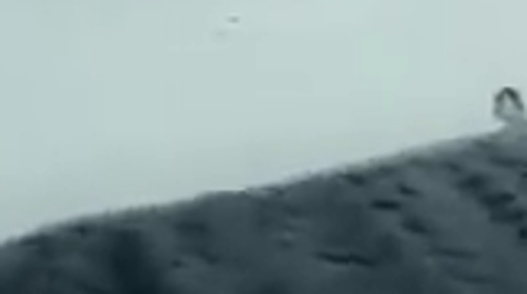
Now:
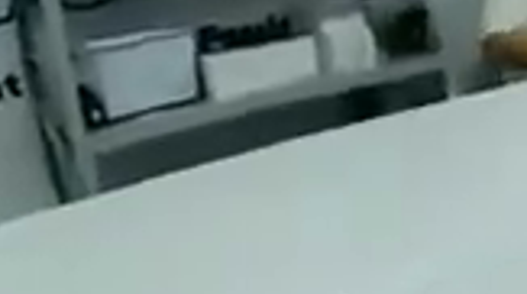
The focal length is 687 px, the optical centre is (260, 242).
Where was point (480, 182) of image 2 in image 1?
out of view
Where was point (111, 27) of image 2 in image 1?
out of view
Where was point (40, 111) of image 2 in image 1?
out of view
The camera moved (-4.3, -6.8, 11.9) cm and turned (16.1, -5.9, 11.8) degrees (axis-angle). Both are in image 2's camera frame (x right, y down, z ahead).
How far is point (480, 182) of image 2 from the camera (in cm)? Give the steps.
Match in image 1: out of view, so can't triangulate
Depth: about 70.4 cm
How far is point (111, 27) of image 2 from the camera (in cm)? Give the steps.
Match in image 1: out of view, so can't triangulate
Depth: about 258.4 cm
